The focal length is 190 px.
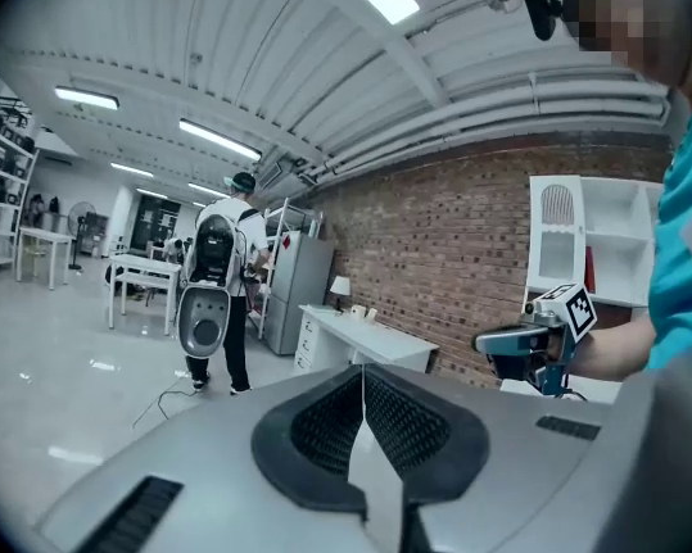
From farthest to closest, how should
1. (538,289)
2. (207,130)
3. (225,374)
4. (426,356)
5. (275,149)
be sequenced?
(275,149) → (207,130) → (225,374) → (426,356) → (538,289)

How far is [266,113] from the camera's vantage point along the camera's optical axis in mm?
1949

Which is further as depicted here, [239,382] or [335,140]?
[335,140]

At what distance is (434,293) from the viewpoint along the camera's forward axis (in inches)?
58.14

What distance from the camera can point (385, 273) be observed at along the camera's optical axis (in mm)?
1893

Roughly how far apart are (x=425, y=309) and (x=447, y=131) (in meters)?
1.55

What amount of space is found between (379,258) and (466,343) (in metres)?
1.15

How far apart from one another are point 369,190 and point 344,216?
485 millimetres

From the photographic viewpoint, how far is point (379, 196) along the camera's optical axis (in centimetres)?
211.7

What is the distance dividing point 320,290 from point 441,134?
213.3 centimetres

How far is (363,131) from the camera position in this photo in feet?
6.73

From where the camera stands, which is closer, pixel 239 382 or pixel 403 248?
pixel 239 382

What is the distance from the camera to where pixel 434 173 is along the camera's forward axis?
1.61 metres

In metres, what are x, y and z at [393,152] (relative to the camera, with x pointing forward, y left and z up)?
(1.788, -0.477, 1.311)

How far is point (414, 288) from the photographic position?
163.1 centimetres

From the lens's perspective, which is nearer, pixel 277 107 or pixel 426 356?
pixel 426 356

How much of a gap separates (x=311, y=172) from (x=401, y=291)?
215.8 centimetres

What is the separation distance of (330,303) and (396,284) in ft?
3.31

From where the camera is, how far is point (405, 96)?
1392 mm

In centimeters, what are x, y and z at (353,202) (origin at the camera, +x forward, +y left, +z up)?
(246.6, -9.2, 98.4)

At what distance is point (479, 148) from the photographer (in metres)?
1.28

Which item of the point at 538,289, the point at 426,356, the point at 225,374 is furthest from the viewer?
the point at 225,374

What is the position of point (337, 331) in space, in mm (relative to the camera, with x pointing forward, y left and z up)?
(1393, 69, -403)
